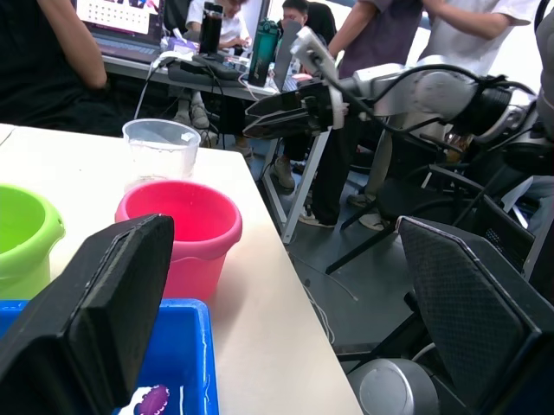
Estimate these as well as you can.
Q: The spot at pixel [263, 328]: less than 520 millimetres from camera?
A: Yes
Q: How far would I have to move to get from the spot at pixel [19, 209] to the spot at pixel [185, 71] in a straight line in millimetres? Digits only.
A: 818
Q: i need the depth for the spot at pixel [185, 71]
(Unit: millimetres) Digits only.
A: 979
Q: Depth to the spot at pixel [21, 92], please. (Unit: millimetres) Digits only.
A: 863
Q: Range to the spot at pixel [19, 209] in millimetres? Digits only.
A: 266
